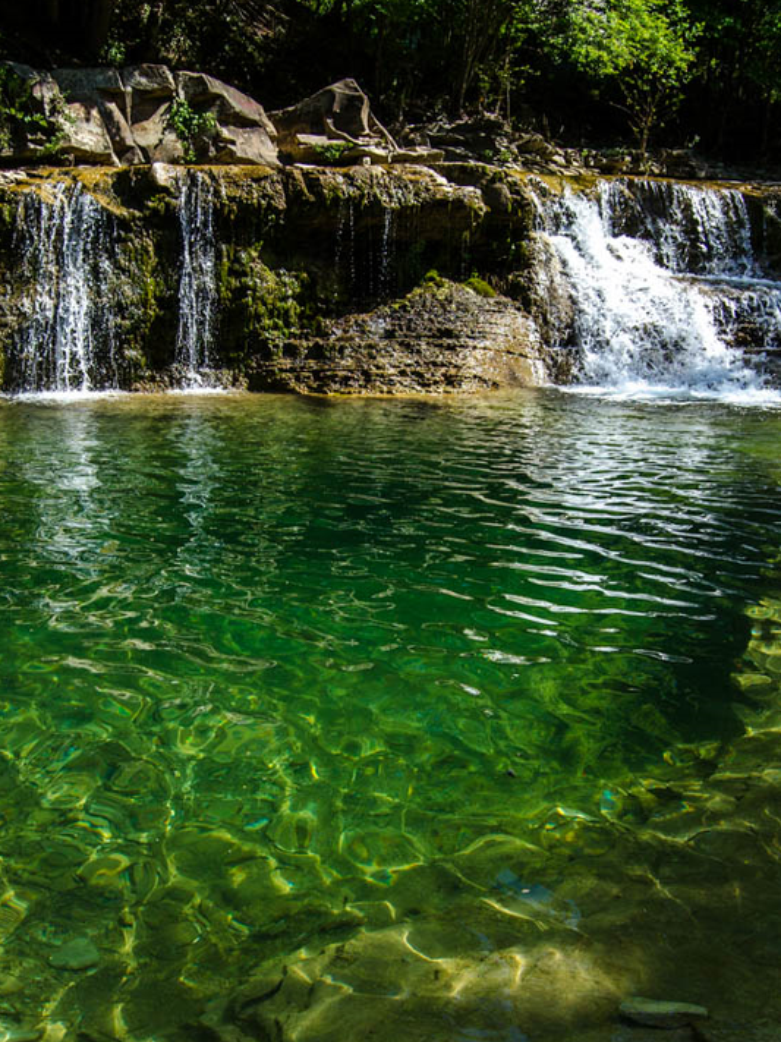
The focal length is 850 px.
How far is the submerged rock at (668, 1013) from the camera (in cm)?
204.5
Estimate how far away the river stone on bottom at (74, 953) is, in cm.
233.0
